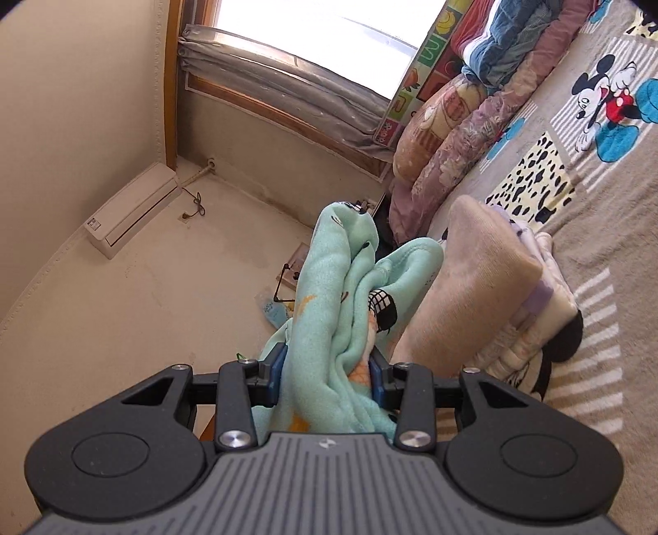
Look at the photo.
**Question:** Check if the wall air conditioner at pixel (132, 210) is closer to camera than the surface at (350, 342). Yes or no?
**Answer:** No

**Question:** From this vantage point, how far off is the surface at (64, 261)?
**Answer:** 1.59 m

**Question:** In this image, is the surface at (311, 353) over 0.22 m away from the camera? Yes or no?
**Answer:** No

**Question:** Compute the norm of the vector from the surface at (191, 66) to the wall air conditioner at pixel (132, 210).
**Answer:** 1.08 m

